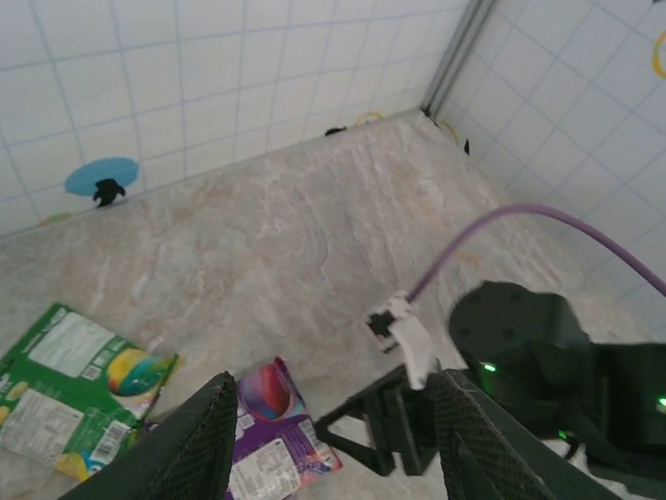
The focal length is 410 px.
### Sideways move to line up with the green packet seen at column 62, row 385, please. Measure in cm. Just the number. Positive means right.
-25.2

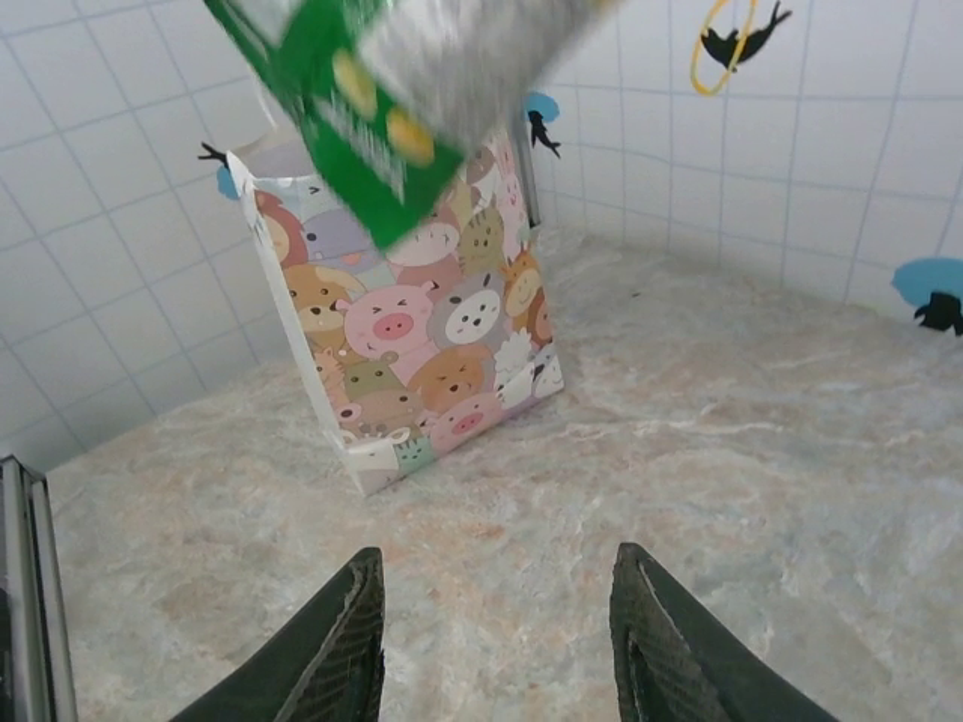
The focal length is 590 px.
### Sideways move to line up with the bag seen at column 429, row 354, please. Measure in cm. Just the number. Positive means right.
-4.9

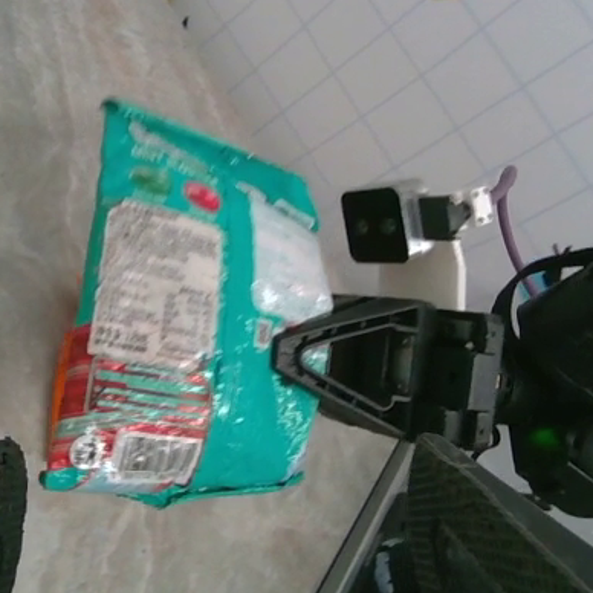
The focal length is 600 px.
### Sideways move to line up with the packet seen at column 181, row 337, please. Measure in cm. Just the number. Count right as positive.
-1.2

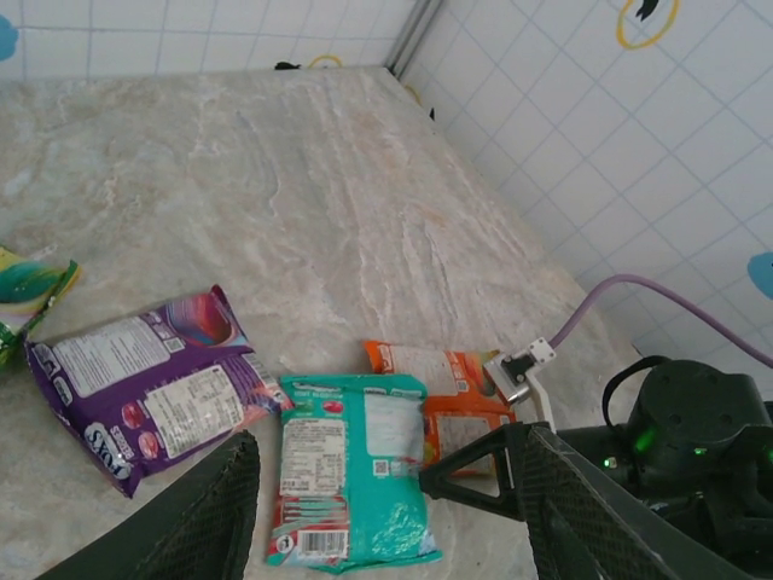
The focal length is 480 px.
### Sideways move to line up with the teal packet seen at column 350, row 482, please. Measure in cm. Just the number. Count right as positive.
-2.9

